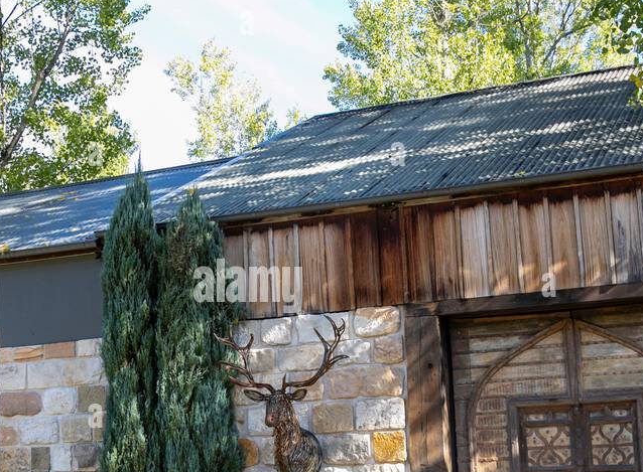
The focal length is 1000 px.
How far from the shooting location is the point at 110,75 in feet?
84.8

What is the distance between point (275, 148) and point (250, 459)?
5.44 meters

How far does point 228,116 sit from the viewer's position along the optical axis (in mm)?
34127

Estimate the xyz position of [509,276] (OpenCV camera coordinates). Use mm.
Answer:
(1773, 391, 9664)

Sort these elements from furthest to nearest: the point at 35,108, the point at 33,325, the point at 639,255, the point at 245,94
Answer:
1. the point at 245,94
2. the point at 35,108
3. the point at 33,325
4. the point at 639,255

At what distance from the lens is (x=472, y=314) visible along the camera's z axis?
9.89 meters

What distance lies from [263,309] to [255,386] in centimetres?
83

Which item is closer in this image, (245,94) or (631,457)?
(631,457)

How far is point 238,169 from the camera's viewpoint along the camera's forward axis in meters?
13.1

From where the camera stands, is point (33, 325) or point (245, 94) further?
point (245, 94)

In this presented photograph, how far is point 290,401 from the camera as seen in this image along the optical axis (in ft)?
32.8

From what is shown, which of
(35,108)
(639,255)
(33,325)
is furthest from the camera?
(35,108)

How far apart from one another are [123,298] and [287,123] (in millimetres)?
23504

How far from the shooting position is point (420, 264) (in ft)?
32.8

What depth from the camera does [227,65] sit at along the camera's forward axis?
3477 centimetres

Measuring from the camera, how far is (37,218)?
13682 millimetres

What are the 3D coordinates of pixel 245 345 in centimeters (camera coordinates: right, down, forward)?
(-79, 115, 1040)

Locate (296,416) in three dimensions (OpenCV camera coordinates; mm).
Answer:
(-246, 1814, 9990)

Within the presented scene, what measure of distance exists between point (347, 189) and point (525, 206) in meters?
1.89

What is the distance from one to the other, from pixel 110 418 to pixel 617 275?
5230 mm

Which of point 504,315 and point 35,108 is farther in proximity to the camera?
point 35,108

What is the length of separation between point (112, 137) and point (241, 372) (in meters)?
15.8

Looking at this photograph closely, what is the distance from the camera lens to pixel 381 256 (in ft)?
33.3
